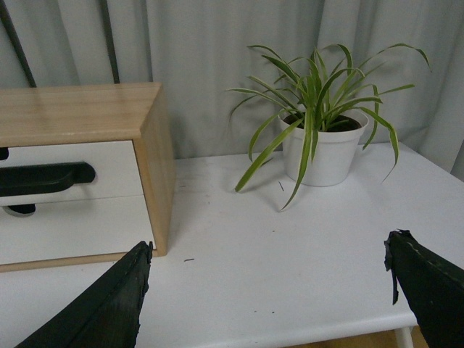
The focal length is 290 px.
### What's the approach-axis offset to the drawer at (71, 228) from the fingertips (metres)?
0.234 m

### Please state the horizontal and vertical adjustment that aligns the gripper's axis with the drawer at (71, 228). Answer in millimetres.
234 mm to the left / 193 mm down

